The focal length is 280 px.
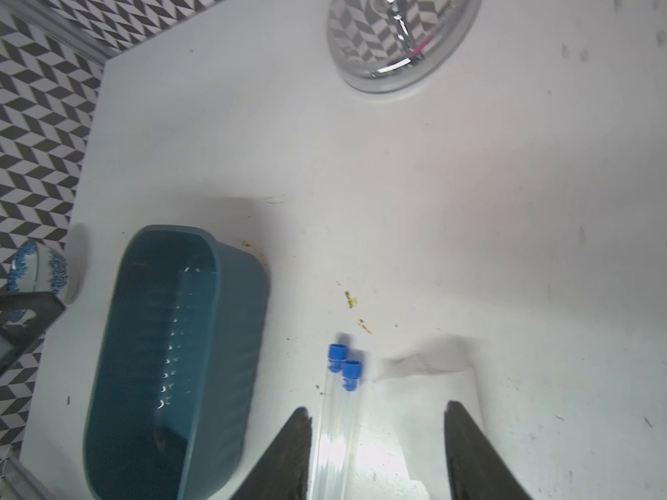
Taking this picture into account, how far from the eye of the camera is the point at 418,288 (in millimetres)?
212

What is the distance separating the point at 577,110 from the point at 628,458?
0.200m

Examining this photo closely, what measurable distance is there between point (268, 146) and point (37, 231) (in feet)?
1.705

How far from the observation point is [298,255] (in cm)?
27.8

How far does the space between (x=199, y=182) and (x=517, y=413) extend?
1.336 ft

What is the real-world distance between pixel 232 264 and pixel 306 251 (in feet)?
0.219

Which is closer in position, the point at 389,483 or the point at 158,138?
the point at 389,483

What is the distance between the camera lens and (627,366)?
142 mm

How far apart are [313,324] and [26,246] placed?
48.5cm

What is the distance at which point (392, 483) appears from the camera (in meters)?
0.195

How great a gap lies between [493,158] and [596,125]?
0.204 feet

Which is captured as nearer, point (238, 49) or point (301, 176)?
point (301, 176)

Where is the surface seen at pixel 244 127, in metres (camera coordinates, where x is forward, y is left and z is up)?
(0.361, 0.107, 0.140)

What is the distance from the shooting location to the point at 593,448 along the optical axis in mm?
143

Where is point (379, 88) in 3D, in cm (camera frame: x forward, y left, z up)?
(25.2, -4.3, 13.4)

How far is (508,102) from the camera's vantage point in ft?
0.667

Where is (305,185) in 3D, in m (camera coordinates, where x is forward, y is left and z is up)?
(0.291, 0.026, 0.061)

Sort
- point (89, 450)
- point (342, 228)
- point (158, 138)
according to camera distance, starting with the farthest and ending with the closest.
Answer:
point (158, 138) → point (89, 450) → point (342, 228)

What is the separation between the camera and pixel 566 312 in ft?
0.529

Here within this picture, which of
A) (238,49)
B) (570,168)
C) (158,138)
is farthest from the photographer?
(158,138)

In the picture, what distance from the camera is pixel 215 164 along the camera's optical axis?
1.240 ft

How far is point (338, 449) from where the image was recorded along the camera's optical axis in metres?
0.220
